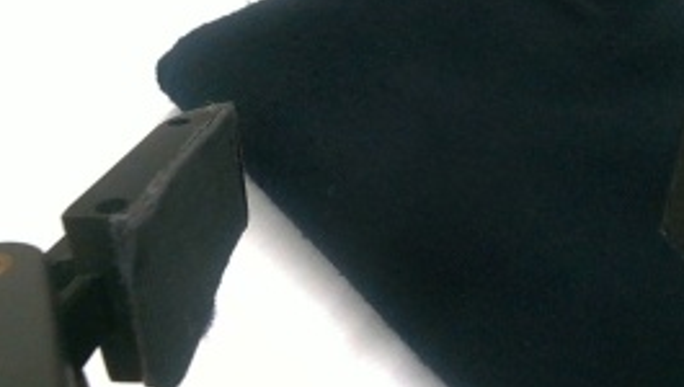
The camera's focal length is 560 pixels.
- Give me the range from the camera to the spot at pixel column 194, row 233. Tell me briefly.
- Its depth is about 9.3 cm.
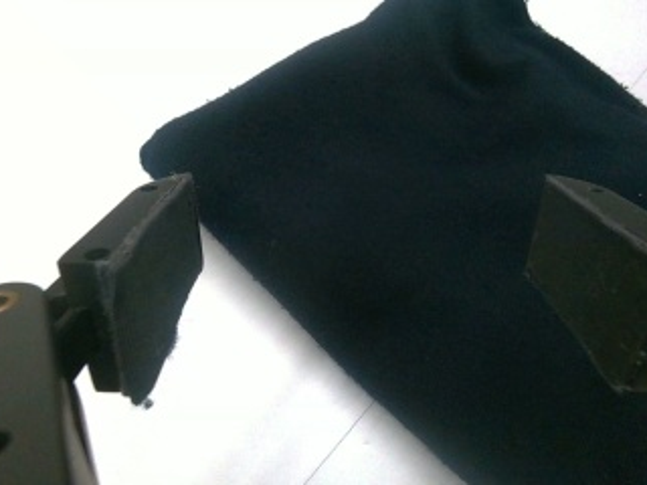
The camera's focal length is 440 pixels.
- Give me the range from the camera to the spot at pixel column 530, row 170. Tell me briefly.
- Its depth is about 22.9 cm.
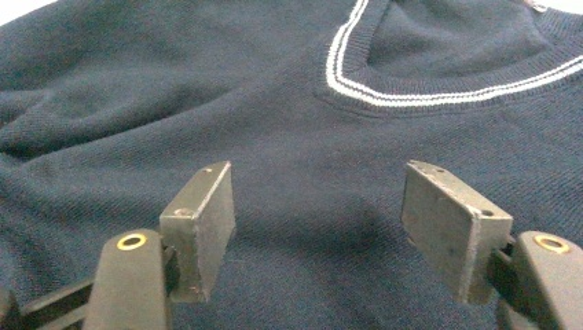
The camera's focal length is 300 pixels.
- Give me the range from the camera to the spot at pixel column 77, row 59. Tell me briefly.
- Its depth is about 21.5 cm.
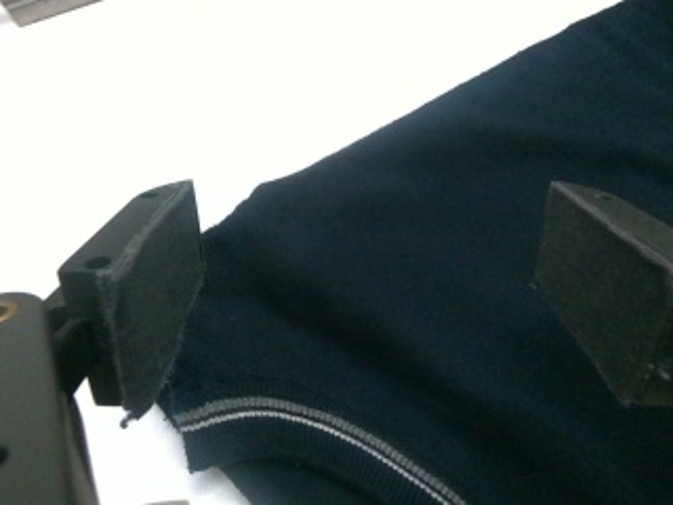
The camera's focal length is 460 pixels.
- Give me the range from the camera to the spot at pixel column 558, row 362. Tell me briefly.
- Its depth is about 21.5 cm.
